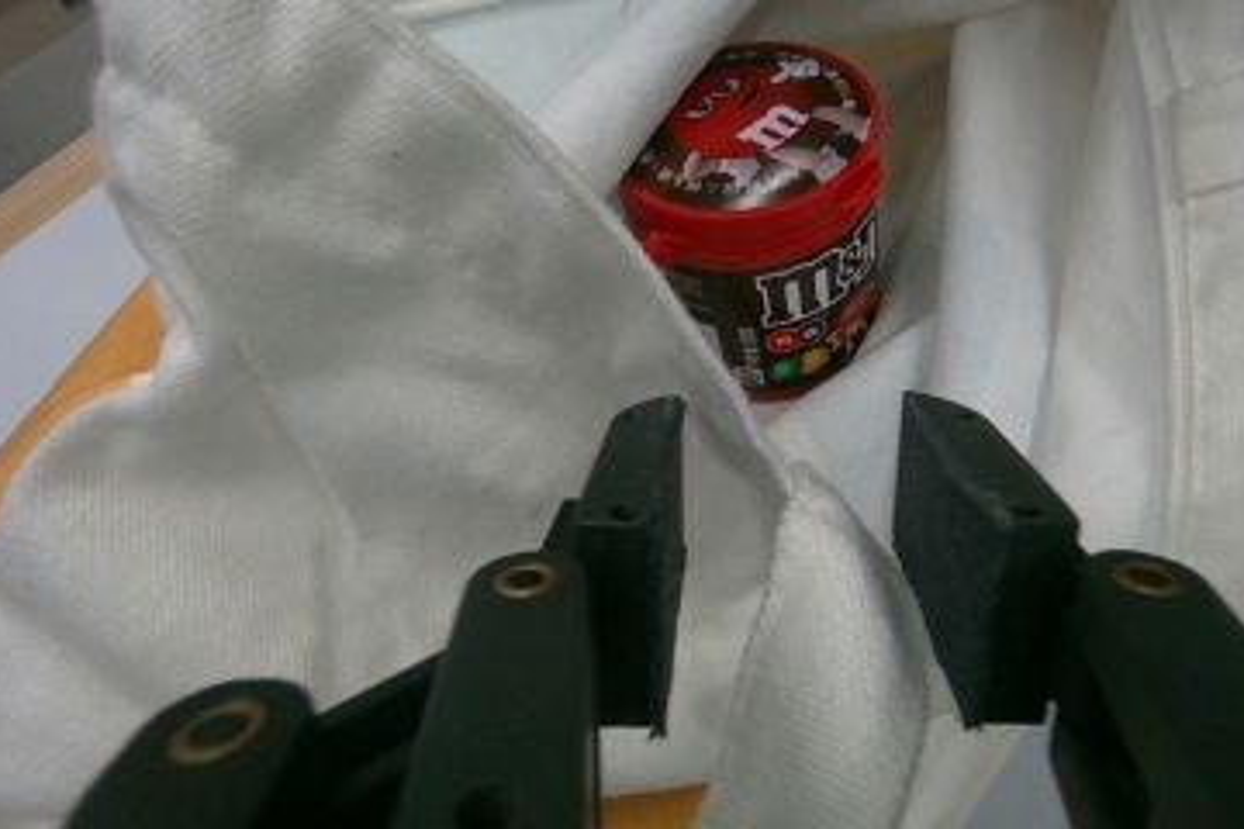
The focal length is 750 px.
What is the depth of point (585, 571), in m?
0.073
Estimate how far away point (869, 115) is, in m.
0.171
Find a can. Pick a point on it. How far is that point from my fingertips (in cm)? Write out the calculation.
Where the fingertips would meet: at (780, 464), depth ≈ 11.4 cm
Can: at (748, 188), depth ≈ 16.2 cm
Forward = object depth - fingertip depth = 16.2 - 11.4 = 4.8 cm
Right of the fingertips ≈ -0.3 cm
Down from the fingertips ≈ -5.6 cm
Straight-line distance = √(forward² + right² + down²) = √(4.8² + (-0.3)² + (-5.6)²) = 7.4 cm
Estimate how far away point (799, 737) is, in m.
0.073
